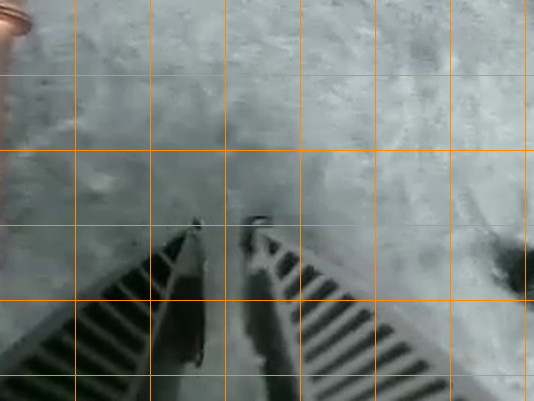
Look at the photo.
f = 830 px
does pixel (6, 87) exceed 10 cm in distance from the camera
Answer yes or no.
Yes
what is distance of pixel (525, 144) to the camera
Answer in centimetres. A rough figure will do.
About 29 cm.
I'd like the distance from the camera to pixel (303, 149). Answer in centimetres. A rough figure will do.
Roughly 25 cm.
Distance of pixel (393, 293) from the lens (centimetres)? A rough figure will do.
That's 25 cm.
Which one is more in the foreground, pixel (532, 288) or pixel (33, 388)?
pixel (33, 388)
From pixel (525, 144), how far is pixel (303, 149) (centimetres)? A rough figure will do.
Around 9 cm.
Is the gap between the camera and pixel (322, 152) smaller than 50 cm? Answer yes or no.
Yes
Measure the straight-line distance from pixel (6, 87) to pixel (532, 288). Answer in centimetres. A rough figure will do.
It's about 17 cm.
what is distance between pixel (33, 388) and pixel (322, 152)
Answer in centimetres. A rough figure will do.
I'd say 16 cm.
